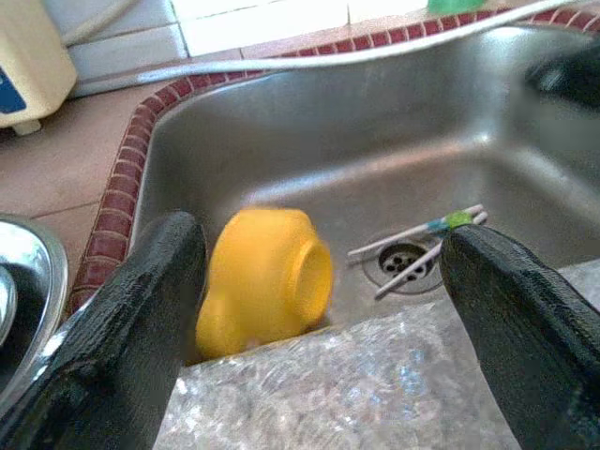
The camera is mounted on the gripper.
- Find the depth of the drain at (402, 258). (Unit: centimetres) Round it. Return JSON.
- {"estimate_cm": 37}
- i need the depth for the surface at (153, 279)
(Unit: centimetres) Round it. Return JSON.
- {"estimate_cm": 7}
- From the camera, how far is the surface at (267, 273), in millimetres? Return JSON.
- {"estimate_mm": 247}
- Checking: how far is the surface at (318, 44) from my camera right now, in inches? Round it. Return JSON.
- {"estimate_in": 15}
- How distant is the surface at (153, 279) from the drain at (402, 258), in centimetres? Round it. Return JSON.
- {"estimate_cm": 32}
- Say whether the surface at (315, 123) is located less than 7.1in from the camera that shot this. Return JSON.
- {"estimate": false}
